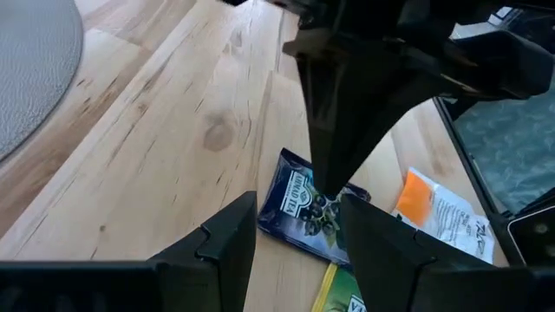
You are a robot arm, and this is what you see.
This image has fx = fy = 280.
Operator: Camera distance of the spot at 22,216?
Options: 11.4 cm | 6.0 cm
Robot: 11.4 cm
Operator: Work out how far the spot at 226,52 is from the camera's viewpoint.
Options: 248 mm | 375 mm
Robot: 248 mm
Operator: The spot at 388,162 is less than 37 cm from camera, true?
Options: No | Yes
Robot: Yes
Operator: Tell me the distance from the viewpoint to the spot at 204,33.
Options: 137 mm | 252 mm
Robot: 252 mm
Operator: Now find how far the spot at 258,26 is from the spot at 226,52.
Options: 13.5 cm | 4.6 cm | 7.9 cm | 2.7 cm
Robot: 7.9 cm
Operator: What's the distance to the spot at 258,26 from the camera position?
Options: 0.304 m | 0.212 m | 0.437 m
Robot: 0.304 m
